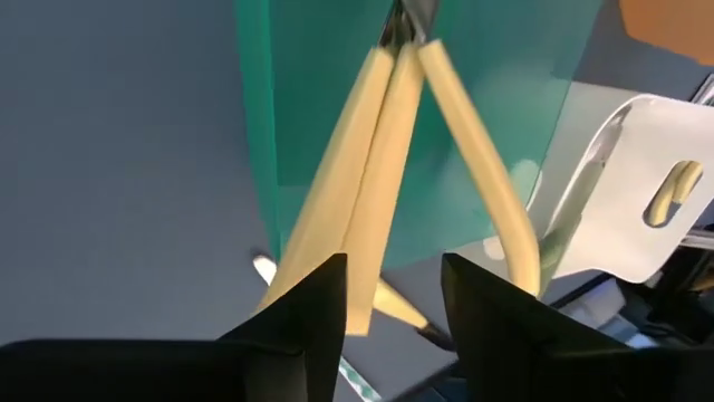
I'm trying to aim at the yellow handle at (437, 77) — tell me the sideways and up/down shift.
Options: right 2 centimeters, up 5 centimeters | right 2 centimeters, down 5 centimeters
right 2 centimeters, up 5 centimeters
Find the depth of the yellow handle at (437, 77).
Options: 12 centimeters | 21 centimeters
12 centimeters
